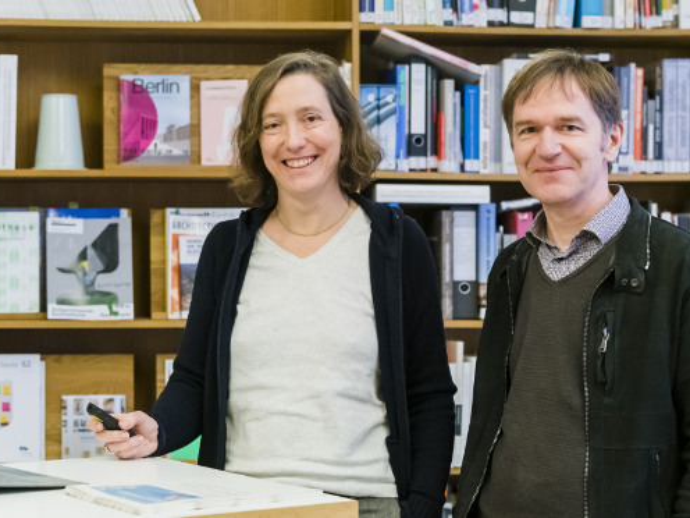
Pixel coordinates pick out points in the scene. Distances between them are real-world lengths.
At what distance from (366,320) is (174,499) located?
561 millimetres

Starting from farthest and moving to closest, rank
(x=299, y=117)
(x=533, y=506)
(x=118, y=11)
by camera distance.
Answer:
(x=118, y=11) > (x=299, y=117) > (x=533, y=506)

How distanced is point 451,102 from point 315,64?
3.17 ft

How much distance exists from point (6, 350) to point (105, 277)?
1.53 feet

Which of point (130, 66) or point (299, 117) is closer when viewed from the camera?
point (299, 117)

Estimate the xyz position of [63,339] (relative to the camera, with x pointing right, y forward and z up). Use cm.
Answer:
(-86, 271, -24)

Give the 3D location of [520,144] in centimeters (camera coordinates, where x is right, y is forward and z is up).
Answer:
(26, 129, 17)

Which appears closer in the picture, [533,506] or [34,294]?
[533,506]

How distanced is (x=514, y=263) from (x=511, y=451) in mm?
304

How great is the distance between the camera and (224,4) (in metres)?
2.75

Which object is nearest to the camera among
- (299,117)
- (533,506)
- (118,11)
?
(533,506)

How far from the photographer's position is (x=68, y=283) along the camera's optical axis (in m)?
2.47

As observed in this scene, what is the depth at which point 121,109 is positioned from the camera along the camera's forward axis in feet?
8.12

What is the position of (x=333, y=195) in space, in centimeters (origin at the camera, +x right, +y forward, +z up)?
(-2, 155, 11)

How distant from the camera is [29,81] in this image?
2.68 meters

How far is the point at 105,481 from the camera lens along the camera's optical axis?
1142 millimetres

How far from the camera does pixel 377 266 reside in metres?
1.49

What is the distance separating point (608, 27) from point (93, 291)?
163 cm

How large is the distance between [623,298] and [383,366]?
43cm

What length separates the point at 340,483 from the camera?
1.38 metres

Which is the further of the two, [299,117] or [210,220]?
[210,220]

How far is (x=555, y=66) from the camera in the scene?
1.28 meters

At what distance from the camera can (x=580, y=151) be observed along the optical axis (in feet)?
4.04
